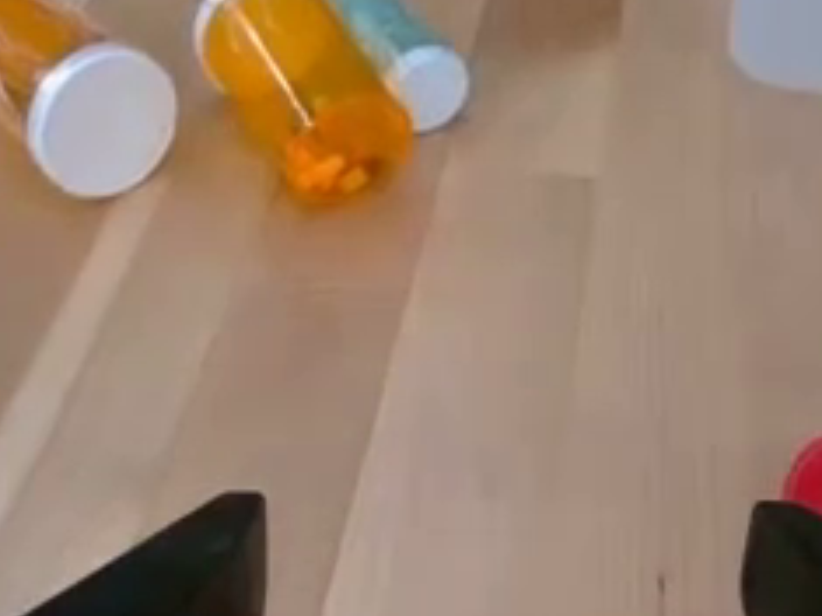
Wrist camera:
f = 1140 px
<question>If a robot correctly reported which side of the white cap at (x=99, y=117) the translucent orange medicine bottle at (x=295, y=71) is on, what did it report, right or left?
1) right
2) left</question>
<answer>1</answer>
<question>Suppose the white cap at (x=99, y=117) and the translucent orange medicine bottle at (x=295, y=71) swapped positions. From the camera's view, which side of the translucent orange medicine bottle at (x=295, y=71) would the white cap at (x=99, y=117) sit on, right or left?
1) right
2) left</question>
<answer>1</answer>
